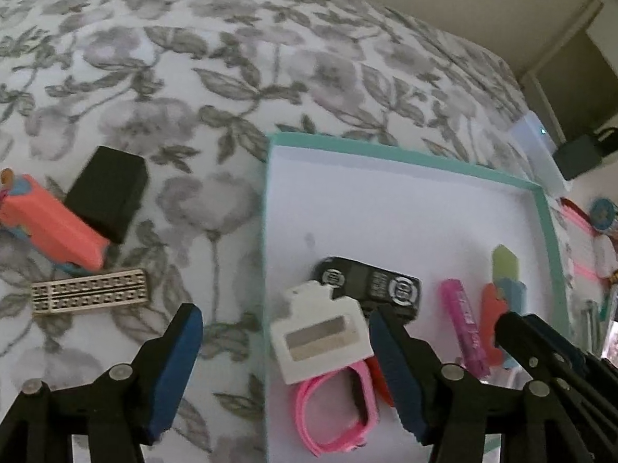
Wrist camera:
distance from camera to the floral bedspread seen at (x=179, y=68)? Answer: 24.2cm.
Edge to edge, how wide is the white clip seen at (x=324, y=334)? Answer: 5.2cm.
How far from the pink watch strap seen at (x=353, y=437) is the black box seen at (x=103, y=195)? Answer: 20.6cm.
